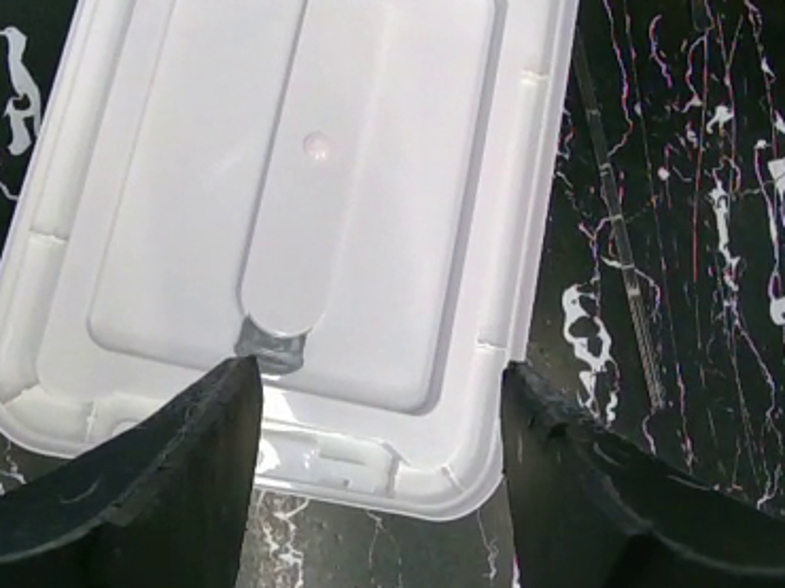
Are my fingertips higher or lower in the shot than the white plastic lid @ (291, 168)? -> lower
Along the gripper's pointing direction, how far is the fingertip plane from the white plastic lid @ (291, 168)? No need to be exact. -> around 7 inches
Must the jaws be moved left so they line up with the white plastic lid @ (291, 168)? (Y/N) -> Y
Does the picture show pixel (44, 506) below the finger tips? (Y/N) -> Y
